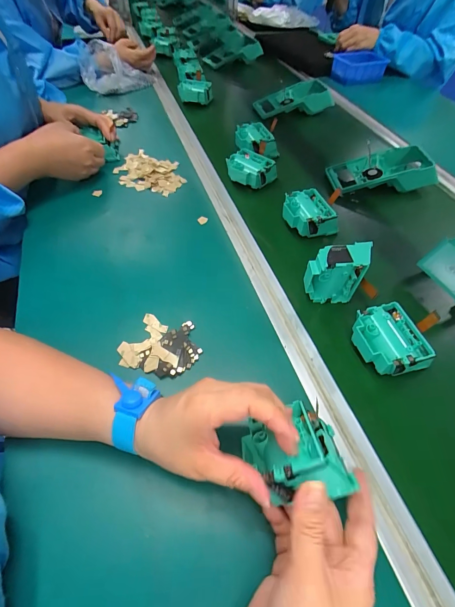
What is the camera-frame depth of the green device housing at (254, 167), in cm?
58.7
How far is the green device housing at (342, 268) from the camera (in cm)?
40.1
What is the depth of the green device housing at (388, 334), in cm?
36.0
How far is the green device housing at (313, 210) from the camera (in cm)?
50.4
